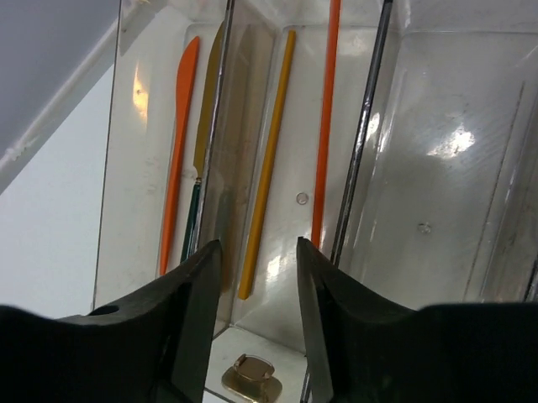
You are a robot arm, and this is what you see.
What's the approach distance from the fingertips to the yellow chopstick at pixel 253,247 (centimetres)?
~4.8 cm.

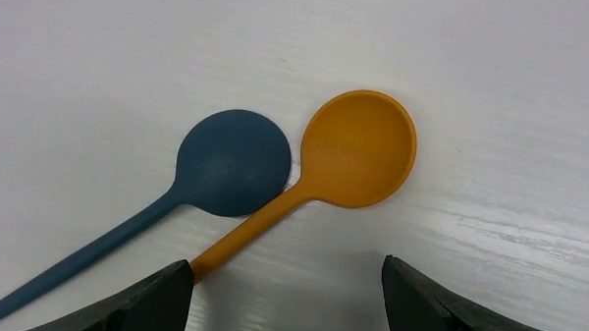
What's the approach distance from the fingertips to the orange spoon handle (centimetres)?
~1.8 cm.

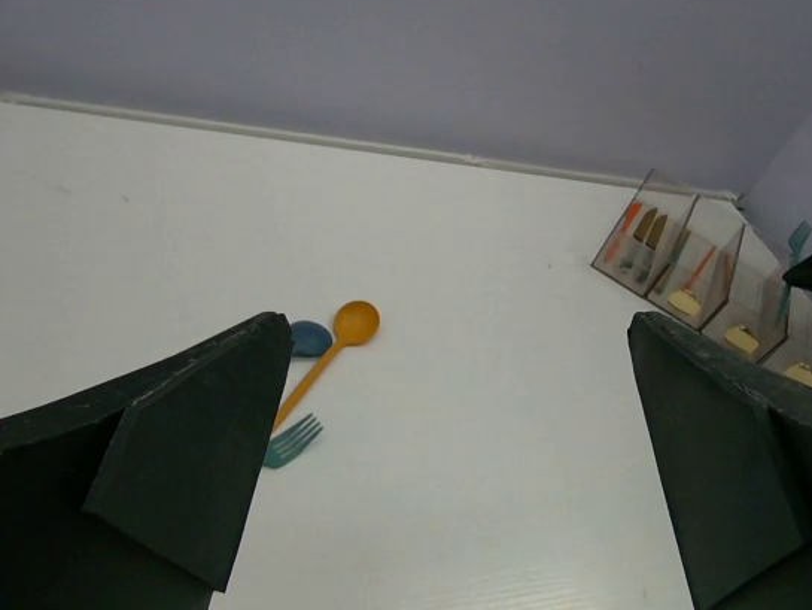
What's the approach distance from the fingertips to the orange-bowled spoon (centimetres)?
~21.6 cm.

